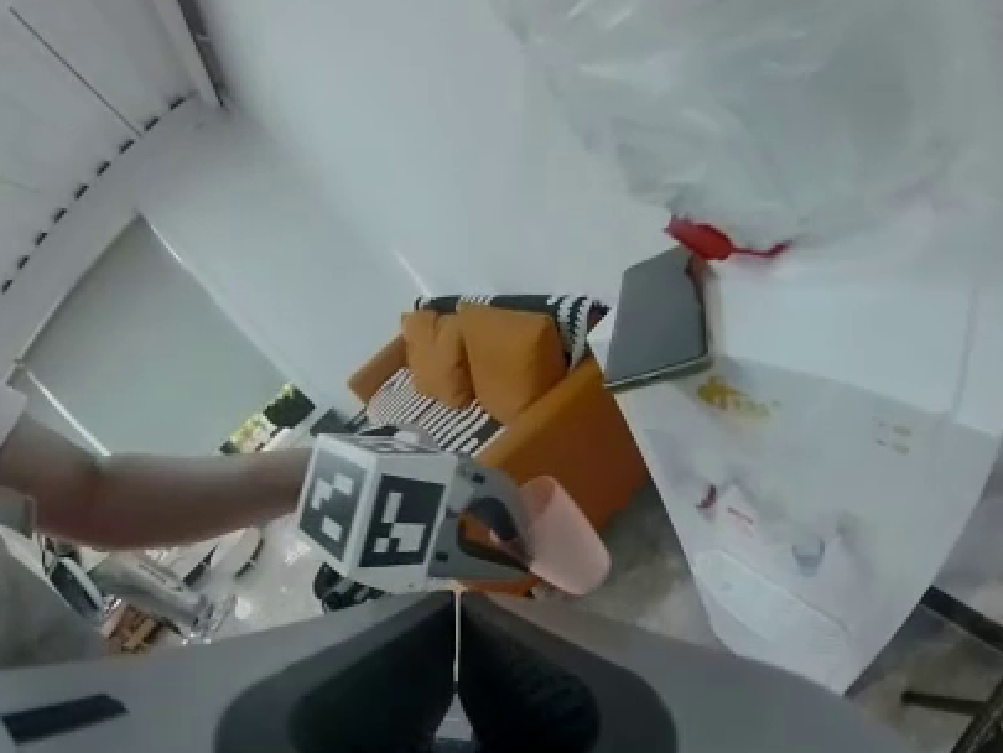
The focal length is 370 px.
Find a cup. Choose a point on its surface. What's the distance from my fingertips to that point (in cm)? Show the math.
Where the fingertips would meet: pixel (437, 578), depth ~ 10.7 cm
Cup: pixel (560, 536), depth ~ 29.0 cm
Forward = object depth - fingertip depth = 29.0 - 10.7 = 18.3 cm
Right of the fingertips ~ 8.9 cm
Down from the fingertips ~ 5.5 cm
Straight-line distance = sqrt(forward**2 + right**2 + down**2) = sqrt(18.3**2 + 8.9**2 + 5.5**2) = 21.1 cm
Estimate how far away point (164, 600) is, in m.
1.910
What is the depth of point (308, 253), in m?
2.574
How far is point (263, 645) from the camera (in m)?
0.065
